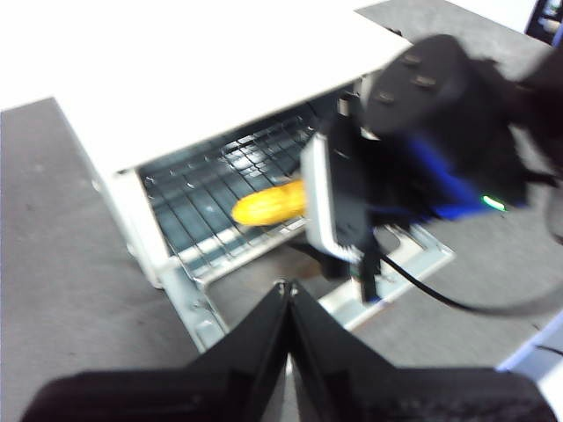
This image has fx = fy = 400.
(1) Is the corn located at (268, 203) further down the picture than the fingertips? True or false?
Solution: False.
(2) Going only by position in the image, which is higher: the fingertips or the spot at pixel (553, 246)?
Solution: The spot at pixel (553, 246).
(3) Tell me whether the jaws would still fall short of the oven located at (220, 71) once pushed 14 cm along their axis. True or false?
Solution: True.
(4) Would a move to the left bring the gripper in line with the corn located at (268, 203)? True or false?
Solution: True.
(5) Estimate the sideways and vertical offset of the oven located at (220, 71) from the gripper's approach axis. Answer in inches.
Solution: Left 2.7 in and up 2.4 in.
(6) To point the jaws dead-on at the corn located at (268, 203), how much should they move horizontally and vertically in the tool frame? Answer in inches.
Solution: Left 0.9 in and down 2.7 in.
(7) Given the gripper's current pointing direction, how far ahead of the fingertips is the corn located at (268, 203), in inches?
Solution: About 11.6 in.
